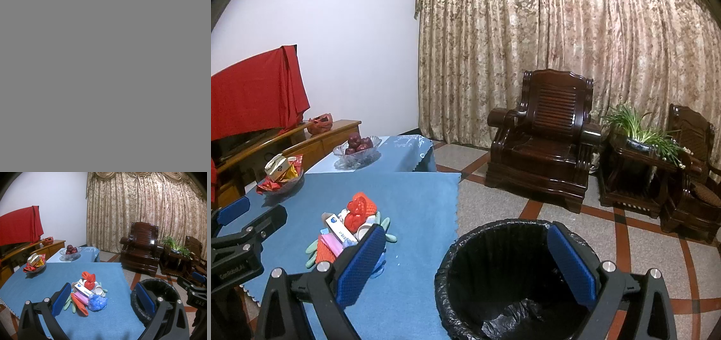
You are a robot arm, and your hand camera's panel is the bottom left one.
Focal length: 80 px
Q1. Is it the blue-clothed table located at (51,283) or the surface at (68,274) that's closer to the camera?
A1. blue-clothed table located at (51,283)

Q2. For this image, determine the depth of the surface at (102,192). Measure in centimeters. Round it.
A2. 186

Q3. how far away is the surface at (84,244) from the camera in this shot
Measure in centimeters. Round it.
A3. 274

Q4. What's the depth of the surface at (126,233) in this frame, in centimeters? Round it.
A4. 208

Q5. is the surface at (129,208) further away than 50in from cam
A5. yep

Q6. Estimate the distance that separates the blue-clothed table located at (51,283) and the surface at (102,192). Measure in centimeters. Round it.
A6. 272

